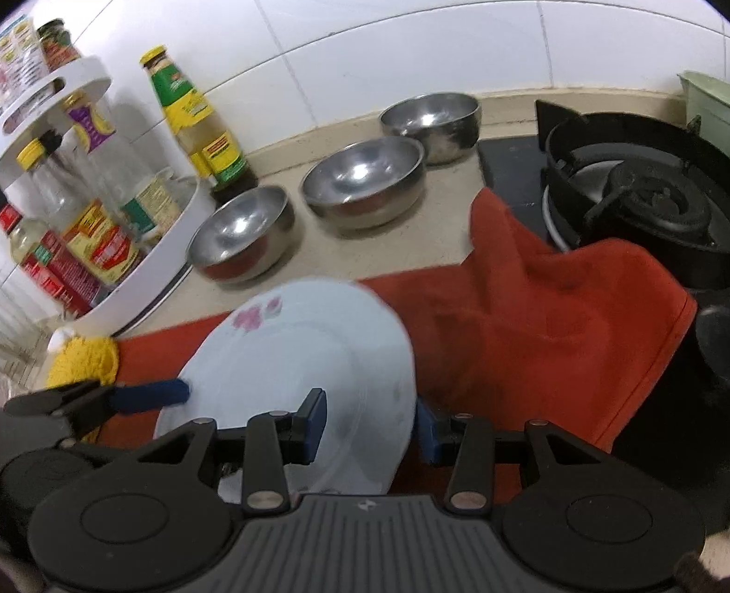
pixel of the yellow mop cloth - (84, 362)
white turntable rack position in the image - (144, 274)
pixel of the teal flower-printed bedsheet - teal flower-printed bedsheet not visible
